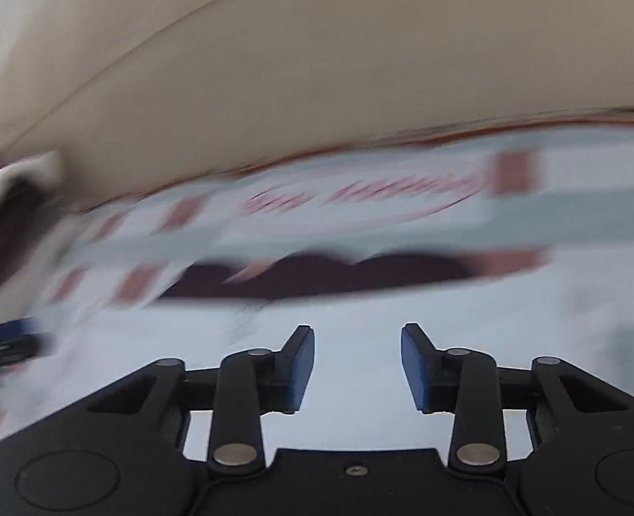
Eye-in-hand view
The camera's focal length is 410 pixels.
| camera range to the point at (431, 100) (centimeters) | 41.1 |
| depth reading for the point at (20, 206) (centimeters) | 62.4 |
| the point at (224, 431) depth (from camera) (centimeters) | 6.6 |
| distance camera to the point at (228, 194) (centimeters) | 48.6 |
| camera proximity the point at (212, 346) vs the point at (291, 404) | point at (291, 404) |
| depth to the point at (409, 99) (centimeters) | 42.0 |
